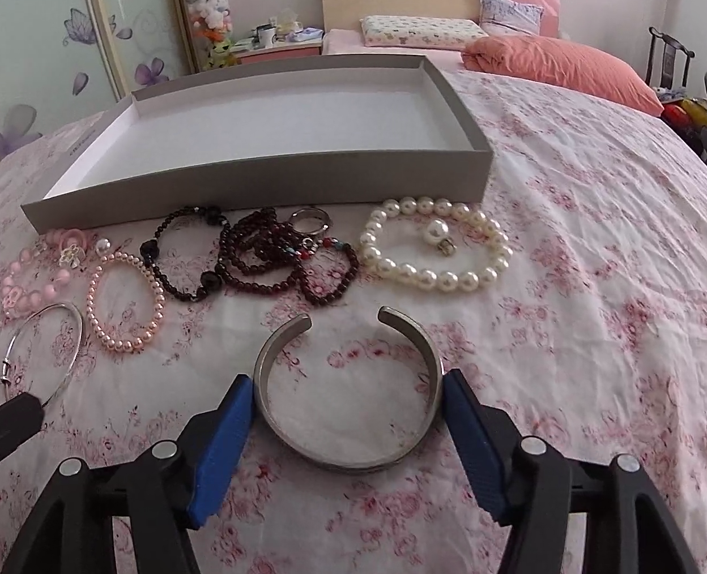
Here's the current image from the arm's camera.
How far back from the lens is the open steel cuff at pixel (350,392)?
approximately 12.4 cm
Tell me the distance from the camera to the spot at (181,323).
approximately 14.4 cm
Please identify which of the spot at (177,253) and the spot at (423,133) is nearest the camera.
the spot at (177,253)
From the camera's point of view, is the spot at (203,222) more than 32 cm away? Answer yes or no.
no
